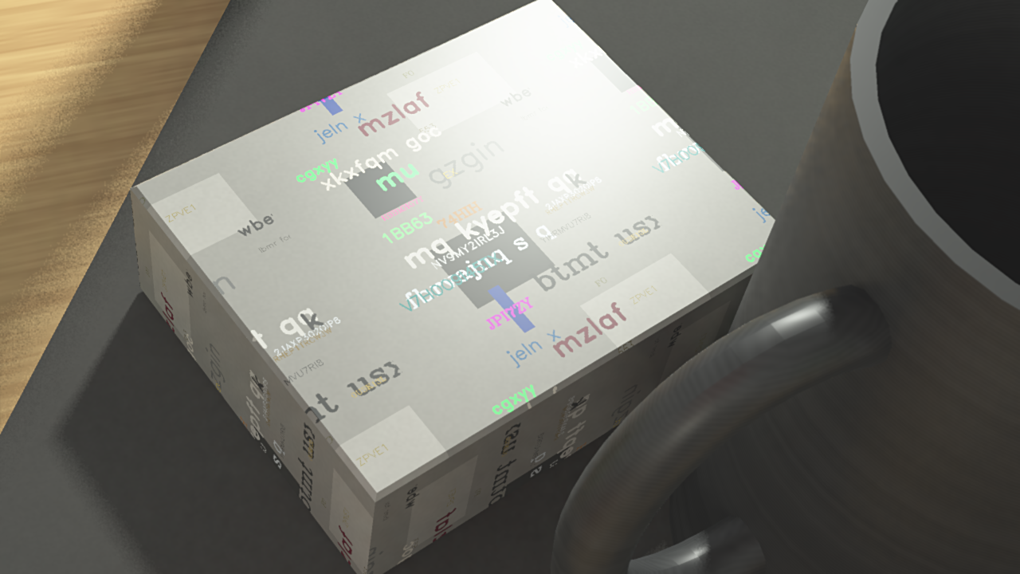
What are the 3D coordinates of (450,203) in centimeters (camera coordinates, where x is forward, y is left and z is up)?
(26.1, 1.0, 1.4)

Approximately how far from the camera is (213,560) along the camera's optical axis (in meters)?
0.249

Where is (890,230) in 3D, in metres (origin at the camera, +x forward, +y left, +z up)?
(0.177, -0.042, 0.006)

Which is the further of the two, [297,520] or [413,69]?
[413,69]

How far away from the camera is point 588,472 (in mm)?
187

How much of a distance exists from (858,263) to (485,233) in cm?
8.6

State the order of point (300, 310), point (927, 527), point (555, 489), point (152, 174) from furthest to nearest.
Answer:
point (152, 174) > point (555, 489) > point (300, 310) > point (927, 527)

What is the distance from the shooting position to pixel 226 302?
0.800 ft

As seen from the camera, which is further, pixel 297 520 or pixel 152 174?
pixel 152 174

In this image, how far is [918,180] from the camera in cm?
24.3

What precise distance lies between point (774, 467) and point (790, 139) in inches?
4.54

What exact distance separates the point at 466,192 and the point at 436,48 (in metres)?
0.033

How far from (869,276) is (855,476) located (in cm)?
3.2

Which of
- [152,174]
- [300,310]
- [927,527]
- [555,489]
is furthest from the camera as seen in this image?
[152,174]

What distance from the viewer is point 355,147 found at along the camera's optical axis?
265 mm

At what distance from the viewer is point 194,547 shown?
0.250m

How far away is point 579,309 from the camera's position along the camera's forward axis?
0.824 feet

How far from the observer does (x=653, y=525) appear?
0.862ft

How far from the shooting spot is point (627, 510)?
0.184 m

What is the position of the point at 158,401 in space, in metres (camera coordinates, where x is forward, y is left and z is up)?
(0.265, 0.058, -0.019)

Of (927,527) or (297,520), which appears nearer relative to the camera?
(927,527)

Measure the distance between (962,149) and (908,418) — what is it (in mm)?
64
